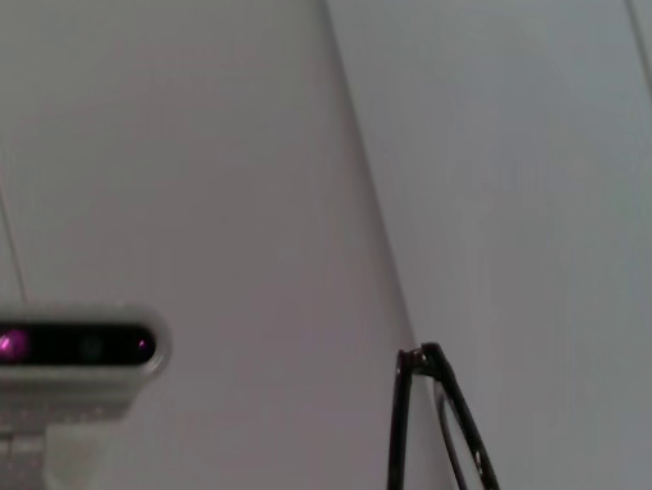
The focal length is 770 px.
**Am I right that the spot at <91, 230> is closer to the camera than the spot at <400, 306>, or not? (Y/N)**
Y

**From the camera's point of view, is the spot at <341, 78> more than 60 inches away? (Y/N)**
N

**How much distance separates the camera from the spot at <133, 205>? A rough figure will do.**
About 29 inches from the camera.

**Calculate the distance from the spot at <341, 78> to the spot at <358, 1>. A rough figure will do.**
The distance is about 3 inches.

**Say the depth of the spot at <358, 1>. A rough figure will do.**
It's 32 inches away.

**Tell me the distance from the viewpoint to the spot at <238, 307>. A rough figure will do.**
I'd say 30 inches.

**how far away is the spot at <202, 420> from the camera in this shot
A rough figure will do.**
The camera is 29 inches from the spot at <202, 420>.

